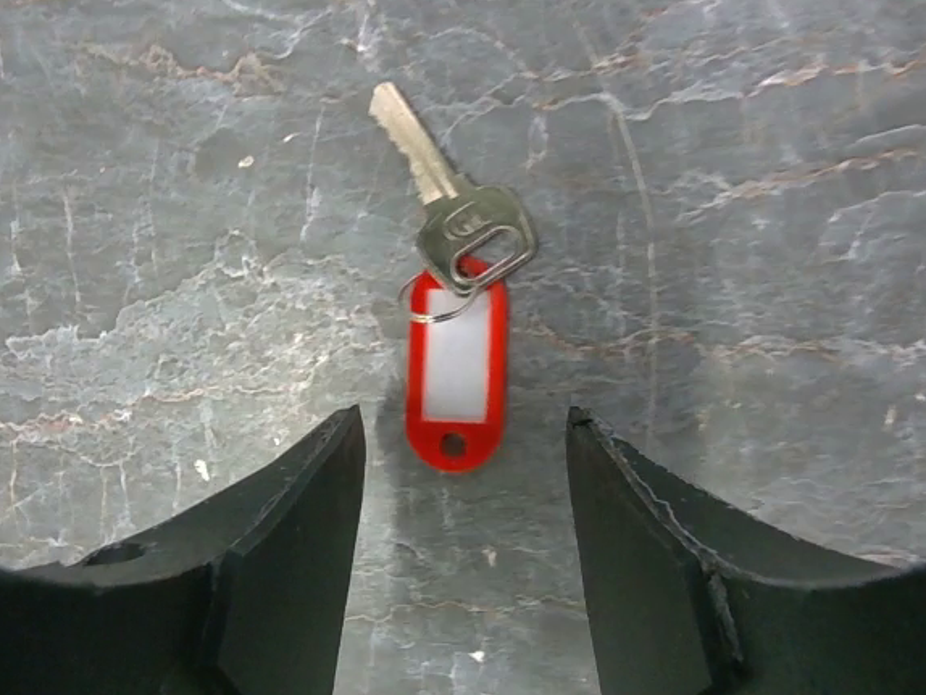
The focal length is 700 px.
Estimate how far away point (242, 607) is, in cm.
7.2
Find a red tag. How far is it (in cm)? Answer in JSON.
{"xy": [457, 347], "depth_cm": 15.8}
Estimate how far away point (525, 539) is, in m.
0.161
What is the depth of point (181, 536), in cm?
8.3
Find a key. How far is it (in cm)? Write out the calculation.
Position in the image: (476, 215)
Endpoints: (407, 101), (497, 281)
Size in pixels = √((497 − 407)² + (281 − 101)²) = 201 px
Actual size ≈ 4.7 cm
Depth = focal length × actual size / size in pixels = 700 × 4.7 / 201 = 16.4 cm
